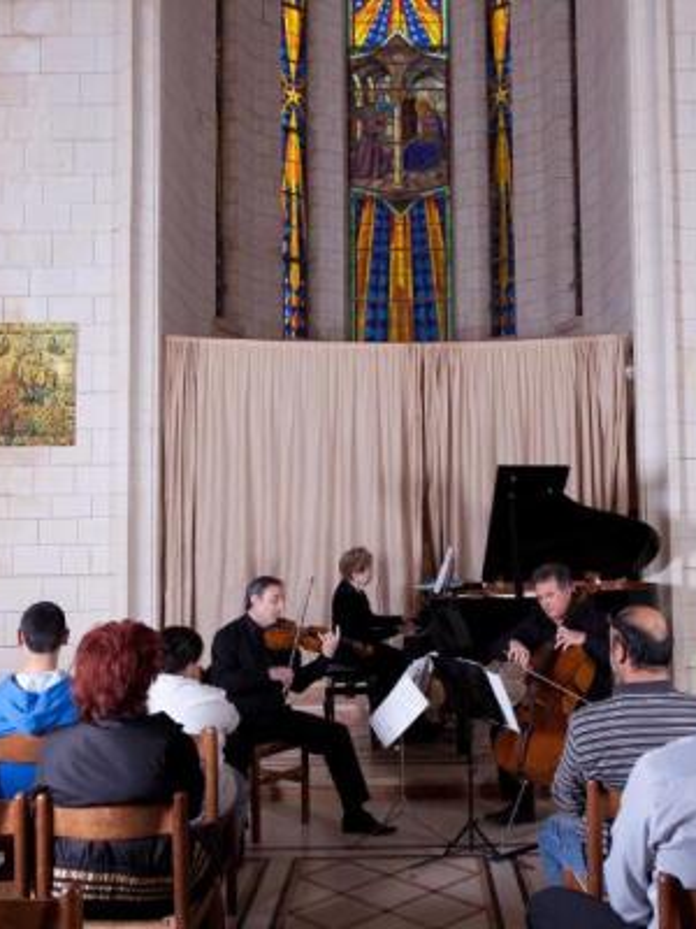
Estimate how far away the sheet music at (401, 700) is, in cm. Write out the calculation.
Edge pixels: (434, 665), (376, 740)
Physical span ≈ 36.4 cm
Apparent span = √((434 - 376)² + (740 - 665)²) = 95 px
Focal length ≈ 1030 px
Depth = focal length · physical span / apparent span = 1030 · 36.4 / 95 = 394.7 cm
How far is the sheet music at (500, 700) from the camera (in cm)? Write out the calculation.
Edge pixels: (491, 668), (515, 733)
Physical span ≈ 25.0 cm
Apparent span = √((515 - 491)² + (733 - 668)²) = 69 px
Depth = focal length · physical span / apparent span = 1030 · 25.0 / 69 = 373.2 cm
